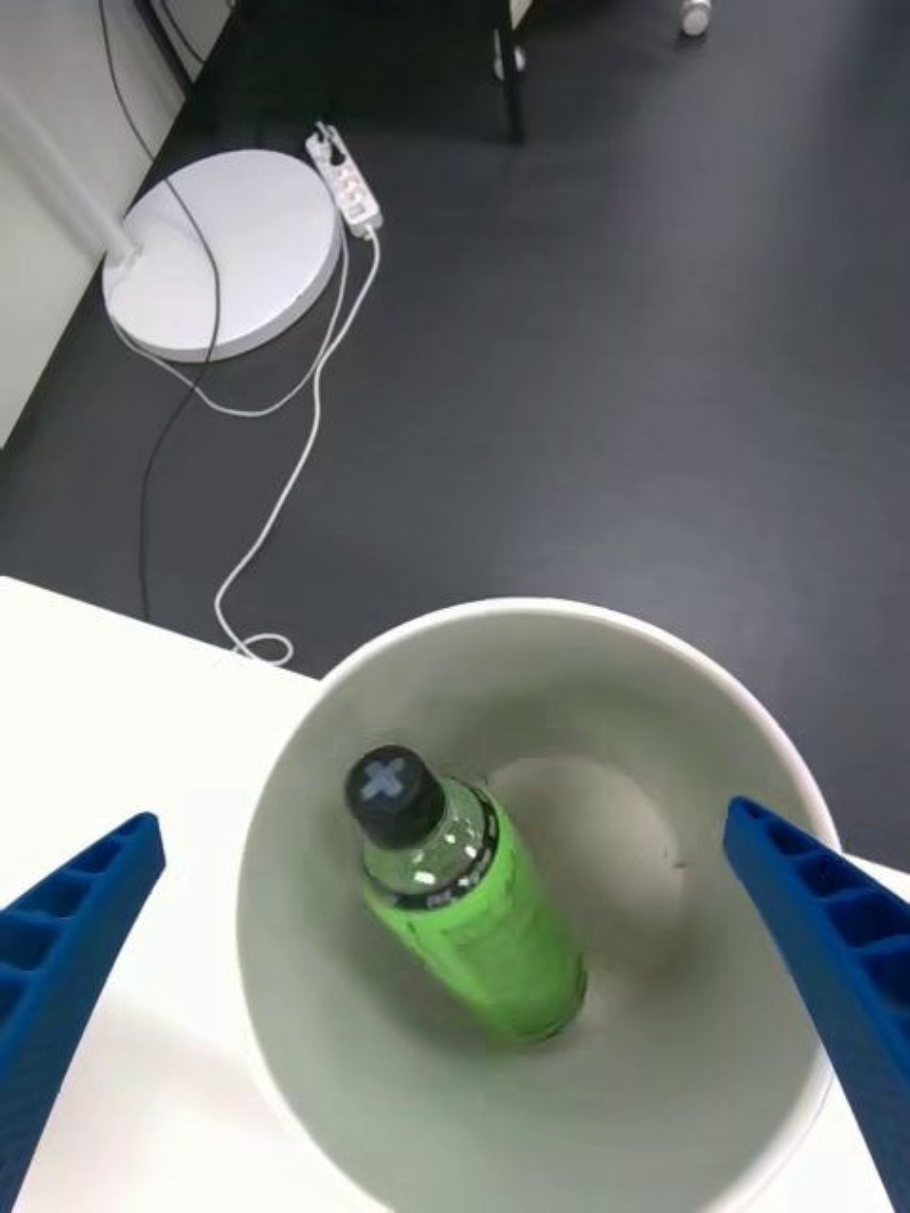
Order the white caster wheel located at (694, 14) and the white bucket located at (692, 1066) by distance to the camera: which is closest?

The white bucket.

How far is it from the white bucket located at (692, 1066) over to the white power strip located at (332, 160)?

190.6 centimeters.

